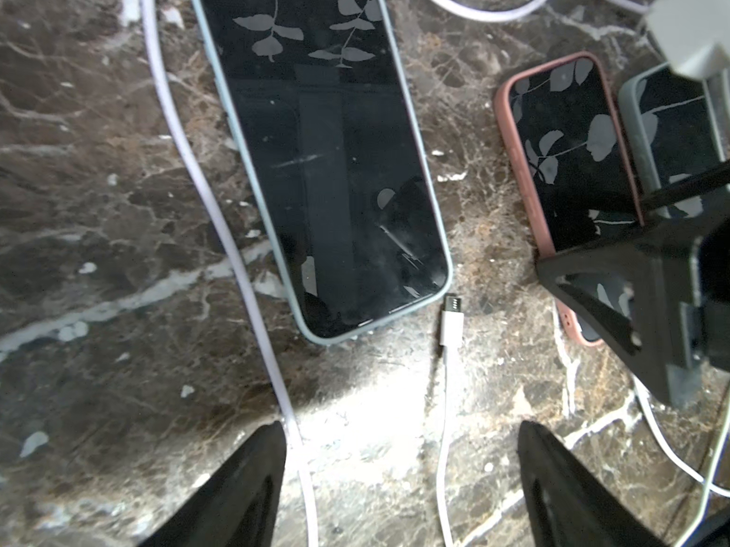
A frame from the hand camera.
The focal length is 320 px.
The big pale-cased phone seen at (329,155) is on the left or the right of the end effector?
left
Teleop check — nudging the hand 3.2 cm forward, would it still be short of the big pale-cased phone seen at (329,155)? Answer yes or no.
yes
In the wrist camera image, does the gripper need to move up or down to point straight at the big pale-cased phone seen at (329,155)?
up
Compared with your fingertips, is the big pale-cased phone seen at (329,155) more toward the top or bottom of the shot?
top
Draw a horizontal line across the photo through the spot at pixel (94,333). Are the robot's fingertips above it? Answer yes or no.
no
